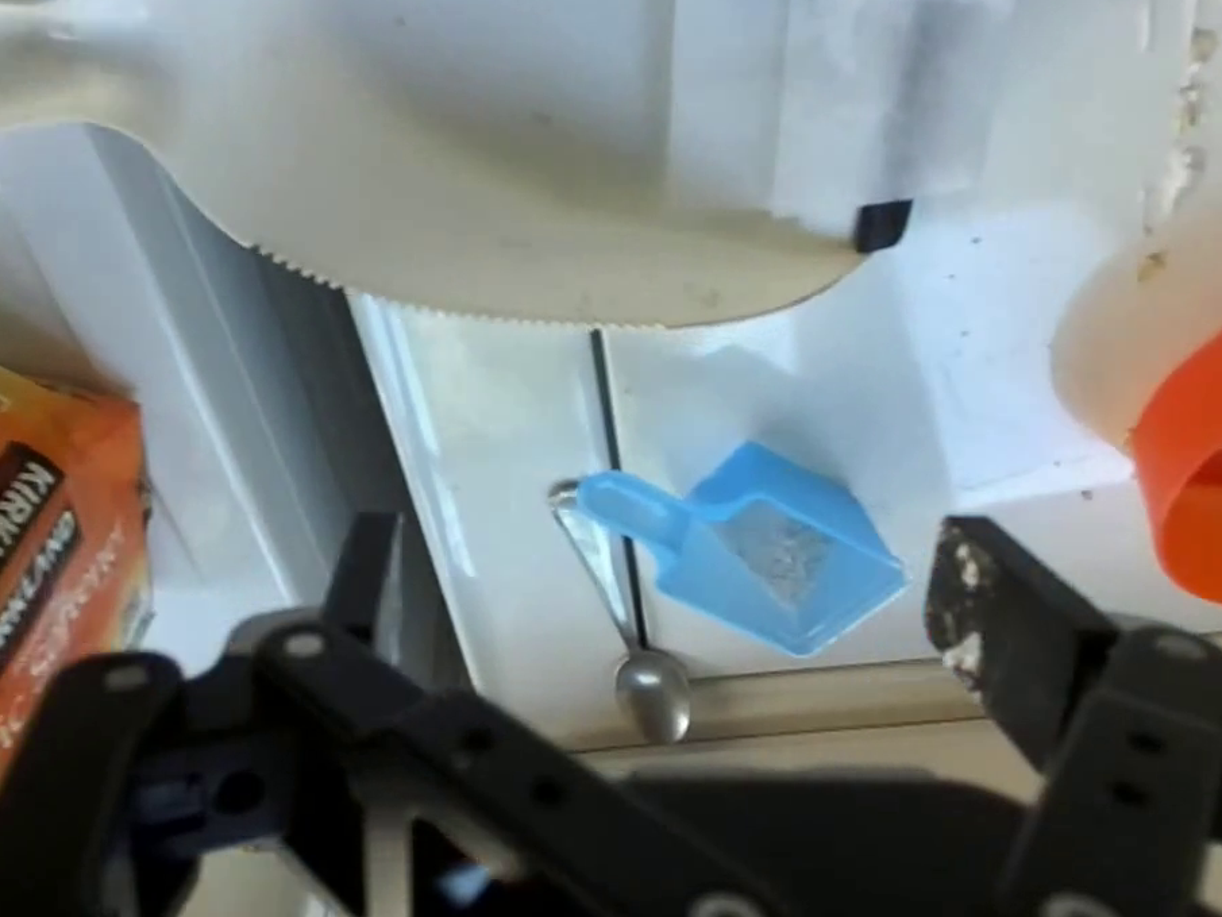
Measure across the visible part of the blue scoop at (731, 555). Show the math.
Physical span ≈ 6.7 cm
Opposite edges: (703, 612), (781, 457)
Apparent span = √((781 - 703)² + (612 - 457)²) = 174 px
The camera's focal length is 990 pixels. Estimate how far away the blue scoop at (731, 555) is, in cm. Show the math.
Distance = focal length × physical span / apparent span = 990 × 6.7 / 174 = 38.1 cm
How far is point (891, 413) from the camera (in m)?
0.370
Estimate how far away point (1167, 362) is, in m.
0.348
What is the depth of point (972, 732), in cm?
46.9
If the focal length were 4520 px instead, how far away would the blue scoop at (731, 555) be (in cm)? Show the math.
Distance = focal length × physical span / apparent span = 4520 × 6.7 / 174 = 174.0 cm
